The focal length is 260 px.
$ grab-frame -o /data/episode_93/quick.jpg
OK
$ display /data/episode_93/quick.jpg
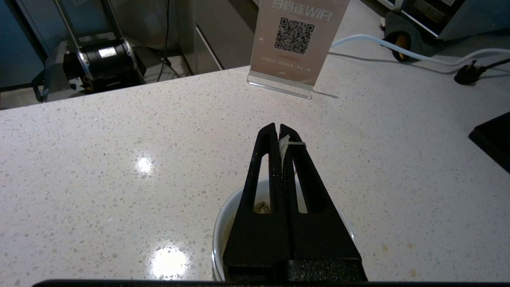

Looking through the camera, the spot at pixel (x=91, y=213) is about 24.1 cm away.
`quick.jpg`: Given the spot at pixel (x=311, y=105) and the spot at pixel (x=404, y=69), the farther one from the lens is the spot at pixel (x=404, y=69).
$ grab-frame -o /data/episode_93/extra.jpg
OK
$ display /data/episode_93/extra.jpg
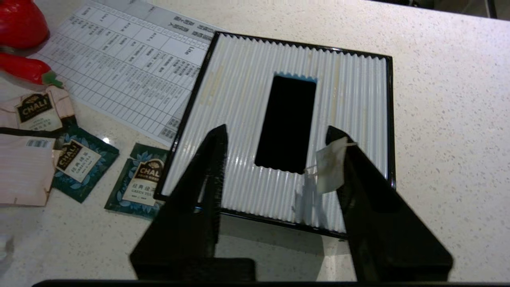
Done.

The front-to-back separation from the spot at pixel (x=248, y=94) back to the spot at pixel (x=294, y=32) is 22.9 cm.
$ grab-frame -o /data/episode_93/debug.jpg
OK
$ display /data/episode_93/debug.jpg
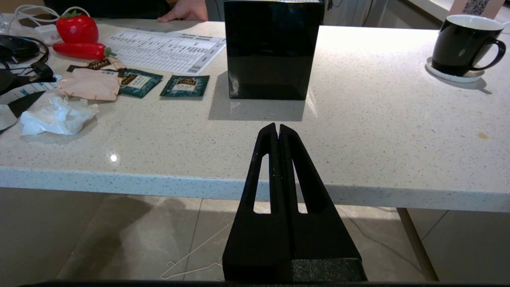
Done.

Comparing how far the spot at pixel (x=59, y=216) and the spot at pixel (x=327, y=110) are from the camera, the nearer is the spot at pixel (x=327, y=110).
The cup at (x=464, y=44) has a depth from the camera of 47.4 cm.
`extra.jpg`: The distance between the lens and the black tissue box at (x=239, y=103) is 16.9 cm.
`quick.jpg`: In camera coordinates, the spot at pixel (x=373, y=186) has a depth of 30.8 cm.
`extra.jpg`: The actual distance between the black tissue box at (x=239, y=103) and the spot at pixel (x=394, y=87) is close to 28.4 cm.
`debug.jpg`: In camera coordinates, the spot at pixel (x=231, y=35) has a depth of 36.1 cm.
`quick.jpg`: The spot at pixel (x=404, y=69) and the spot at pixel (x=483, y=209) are 25.9 cm apart.
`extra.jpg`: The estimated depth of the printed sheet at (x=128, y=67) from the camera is 37.3 cm.
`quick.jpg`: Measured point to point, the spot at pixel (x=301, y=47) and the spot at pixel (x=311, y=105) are 8.2 cm apart.
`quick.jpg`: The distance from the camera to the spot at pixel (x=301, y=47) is 33.7 cm.
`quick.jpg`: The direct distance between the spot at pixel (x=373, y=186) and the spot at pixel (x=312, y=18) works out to 21.4 cm.
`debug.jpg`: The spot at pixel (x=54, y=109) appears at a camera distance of 32.6 cm.
